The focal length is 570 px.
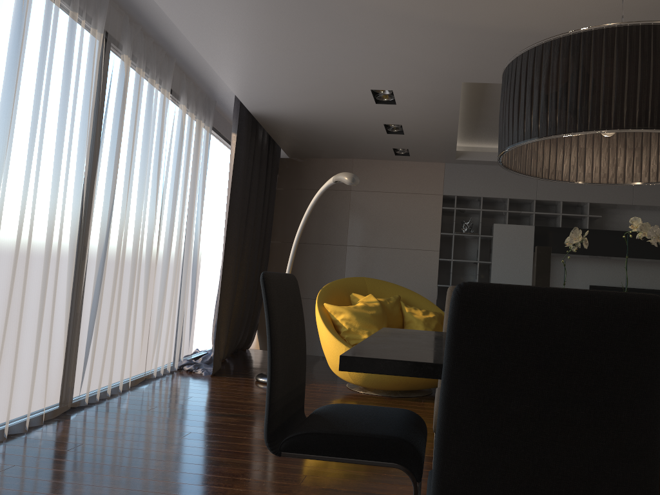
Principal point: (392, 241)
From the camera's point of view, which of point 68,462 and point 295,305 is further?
point 68,462

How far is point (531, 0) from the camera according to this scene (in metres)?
3.01

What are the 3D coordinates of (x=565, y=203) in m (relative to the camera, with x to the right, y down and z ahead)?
(2.16, -0.47, 7.08)

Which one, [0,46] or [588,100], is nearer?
[588,100]

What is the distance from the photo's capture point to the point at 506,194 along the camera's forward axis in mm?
6955

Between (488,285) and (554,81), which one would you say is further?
(554,81)

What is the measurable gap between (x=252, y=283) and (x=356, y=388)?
7.08 feet

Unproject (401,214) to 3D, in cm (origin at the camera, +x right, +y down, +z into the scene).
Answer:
(11, -33, 705)

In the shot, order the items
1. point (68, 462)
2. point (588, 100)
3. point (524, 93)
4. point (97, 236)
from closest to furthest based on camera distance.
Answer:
point (588, 100) < point (524, 93) < point (68, 462) < point (97, 236)

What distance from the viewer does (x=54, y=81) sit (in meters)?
3.20

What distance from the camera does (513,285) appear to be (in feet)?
3.26

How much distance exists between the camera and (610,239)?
268 inches

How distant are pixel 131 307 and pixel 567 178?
339 centimetres

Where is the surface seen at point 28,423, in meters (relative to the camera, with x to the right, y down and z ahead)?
(-1.99, 0.99, 3.10)

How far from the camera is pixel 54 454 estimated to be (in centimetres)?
280

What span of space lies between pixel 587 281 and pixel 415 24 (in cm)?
478

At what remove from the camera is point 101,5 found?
3.57 metres

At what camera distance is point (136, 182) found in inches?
168

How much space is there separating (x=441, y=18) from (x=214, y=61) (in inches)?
72.6

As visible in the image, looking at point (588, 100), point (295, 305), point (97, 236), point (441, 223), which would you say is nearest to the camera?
point (588, 100)

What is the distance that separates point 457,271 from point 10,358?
5.18 meters

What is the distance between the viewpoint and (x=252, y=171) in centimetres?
621

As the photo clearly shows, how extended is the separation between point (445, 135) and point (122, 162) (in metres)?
3.07
